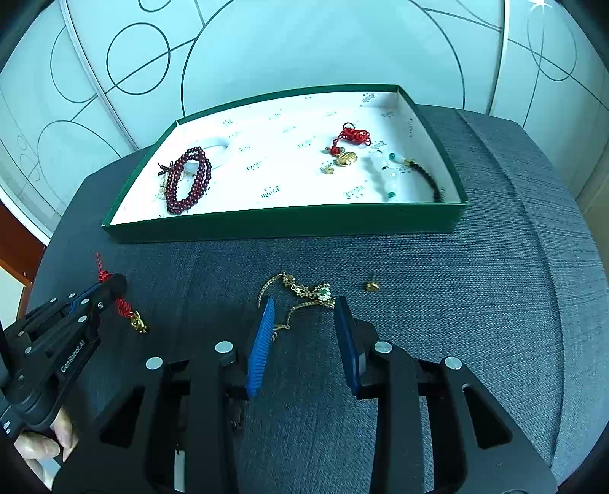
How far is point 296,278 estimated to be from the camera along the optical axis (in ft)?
0.51

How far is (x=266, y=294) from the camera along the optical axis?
152 mm

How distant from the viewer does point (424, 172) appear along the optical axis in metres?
0.18

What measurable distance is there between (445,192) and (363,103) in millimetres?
180

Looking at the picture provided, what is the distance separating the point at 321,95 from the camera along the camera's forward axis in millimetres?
257

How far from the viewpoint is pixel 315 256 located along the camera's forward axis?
16.2cm

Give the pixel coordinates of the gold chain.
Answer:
(301, 290)

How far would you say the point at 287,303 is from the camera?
147mm

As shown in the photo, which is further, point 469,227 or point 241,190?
point 241,190

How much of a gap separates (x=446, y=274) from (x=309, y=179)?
0.452ft

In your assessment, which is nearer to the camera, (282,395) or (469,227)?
(282,395)

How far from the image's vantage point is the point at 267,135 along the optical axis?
10.19 inches

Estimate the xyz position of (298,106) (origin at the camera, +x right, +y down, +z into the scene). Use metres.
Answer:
(-0.008, -0.185, 0.270)

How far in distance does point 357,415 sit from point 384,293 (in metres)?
0.08

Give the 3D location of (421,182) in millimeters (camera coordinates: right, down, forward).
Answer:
(102, -56, 181)

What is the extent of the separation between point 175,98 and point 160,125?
7.4cm

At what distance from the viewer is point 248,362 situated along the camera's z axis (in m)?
0.07
